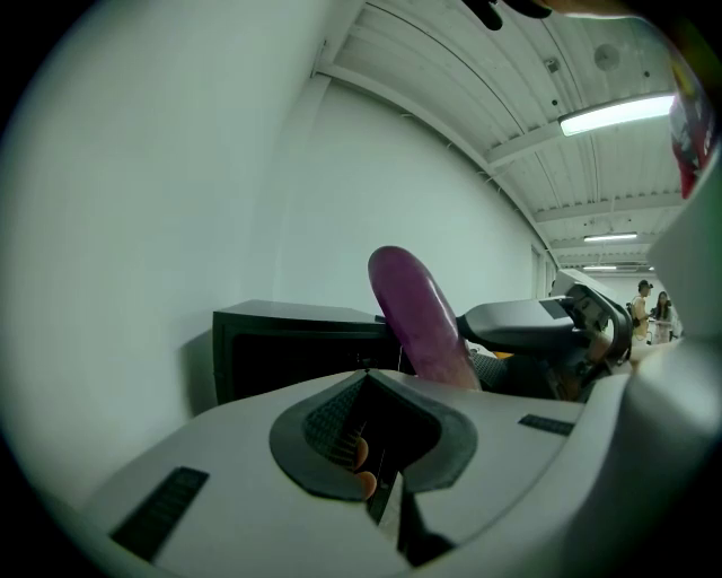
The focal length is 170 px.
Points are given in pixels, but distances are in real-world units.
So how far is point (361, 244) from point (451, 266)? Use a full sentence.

The direct distance between point (361, 244) and point (451, 266) works out to 31.6 inches.

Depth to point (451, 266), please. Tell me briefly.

The image puts point (451, 266) at a depth of 50.4 inches.

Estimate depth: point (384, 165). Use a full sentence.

The distance from the camera to point (384, 165) comes out to 39.9 inches.

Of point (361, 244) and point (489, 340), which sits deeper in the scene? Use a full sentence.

Looking at point (361, 244) and point (489, 340), the one further back is point (361, 244).

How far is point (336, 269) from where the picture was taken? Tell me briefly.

Point (336, 269) lies at roughly 34.8 inches from the camera.

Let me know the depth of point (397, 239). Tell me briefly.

The camera is separated from point (397, 239) by 41.4 inches.

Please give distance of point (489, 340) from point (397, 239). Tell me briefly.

The straight-line distance between point (489, 340) and point (397, 239) is 40.9 inches.

